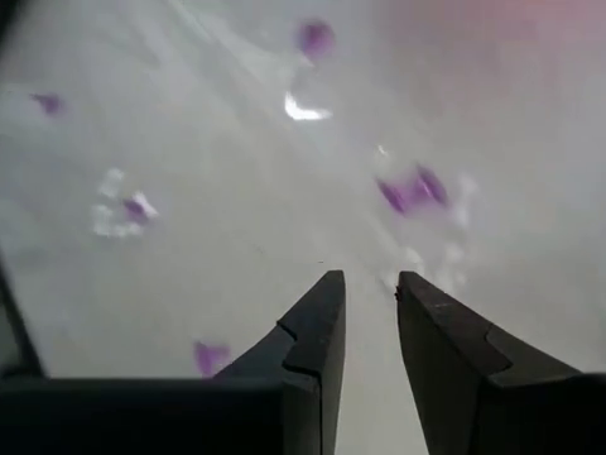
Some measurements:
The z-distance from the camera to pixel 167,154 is 33.2 centimeters.
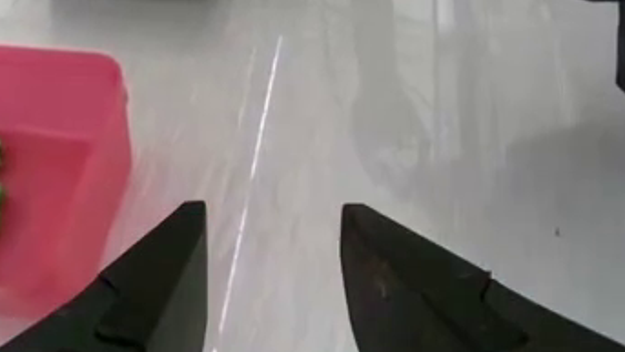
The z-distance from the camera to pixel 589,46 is 38.7 centimeters.
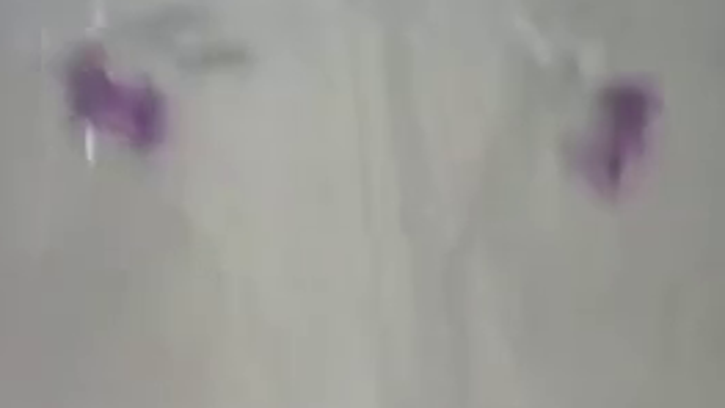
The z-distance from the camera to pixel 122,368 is 26.9 centimeters.
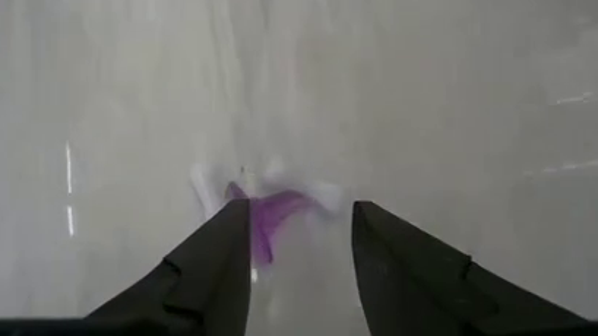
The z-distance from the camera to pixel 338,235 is 14.0 centimeters.
